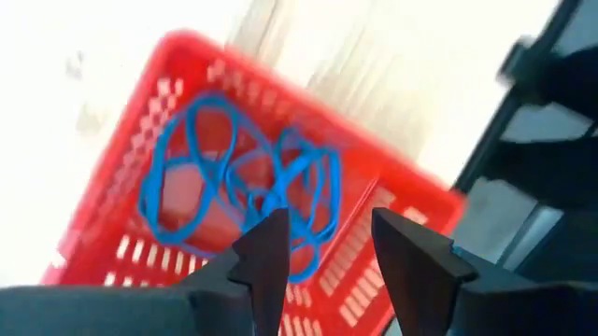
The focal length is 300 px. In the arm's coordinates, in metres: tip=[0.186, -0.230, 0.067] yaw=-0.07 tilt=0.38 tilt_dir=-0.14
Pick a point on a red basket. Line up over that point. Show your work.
Red basket: at (337, 304)
Going straight down, the gripper lands at: (277, 166)
Error right in the image ≈ 0.028 m
Error up in the image ≈ -0.084 m
Image right, in the arm's axes = (cos(yaw), sin(yaw)) = (cos(-0.07), sin(-0.07)) = (0.998, -0.070)
Image up, in the arm's axes = (-sin(yaw), cos(yaw)) = (0.070, 0.998)
Move = error right · image right + error up · image up = 0.028 · (0.998, -0.070) + (-0.084) · (0.070, 0.998) = (0.022, -0.086) m
Target = tip + move = (0.186, -0.230) + (0.022, -0.086) = (0.208, -0.316) m
Distance to move = √(0.022² + (-0.086)²) = 0.089 m
Already lined up (within 0.02 m)? 0.089 ≥ 0.02, so no
